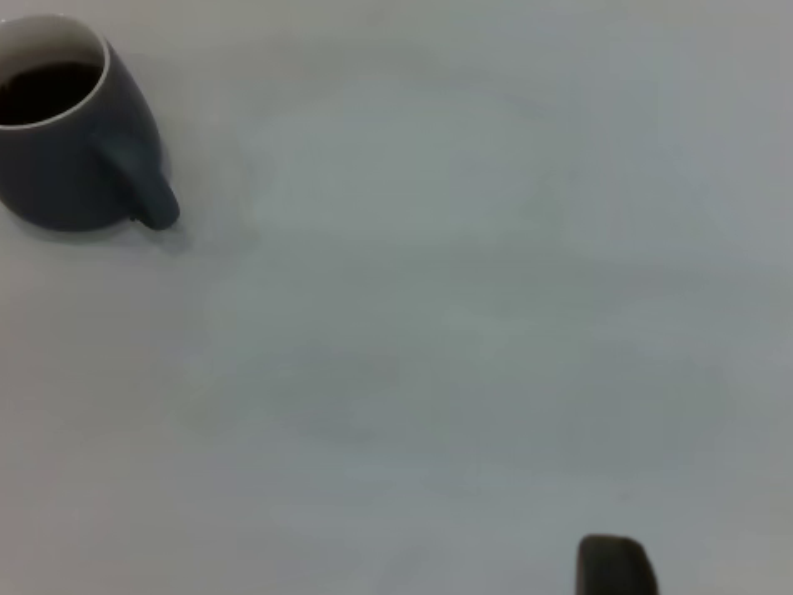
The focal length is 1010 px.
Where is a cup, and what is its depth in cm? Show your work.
Location: (59, 129)
Edges: (6, 23), (107, 225)
Size in the image = √((107 - 6)² + (225 - 23)²) = 226 px
Physical size ≈ 12.0 cm
Depth = focal length × physical size / size in the image = 1010 × 12.0 / 226 = 53.6 cm
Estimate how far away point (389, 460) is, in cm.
51.8
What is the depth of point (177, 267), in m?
0.57
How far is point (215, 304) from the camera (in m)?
0.56
